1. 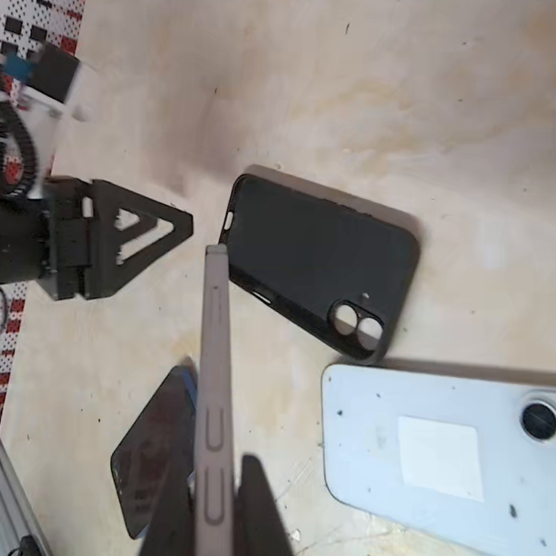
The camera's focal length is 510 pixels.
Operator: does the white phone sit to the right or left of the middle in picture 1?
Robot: right
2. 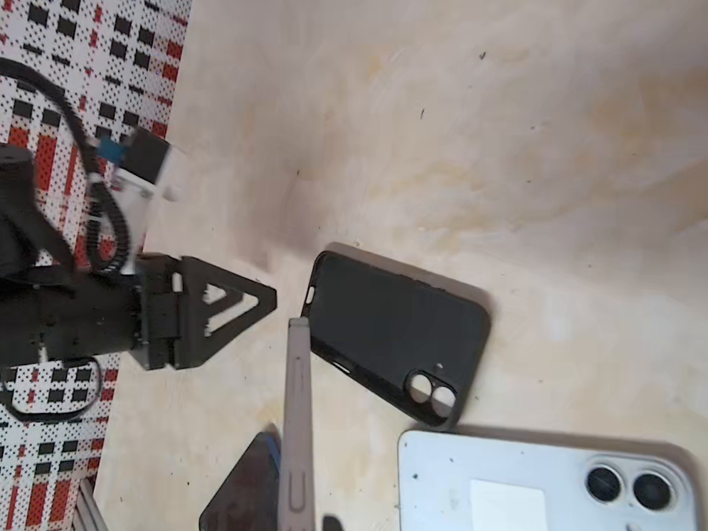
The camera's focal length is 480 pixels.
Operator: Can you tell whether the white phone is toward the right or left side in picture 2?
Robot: right
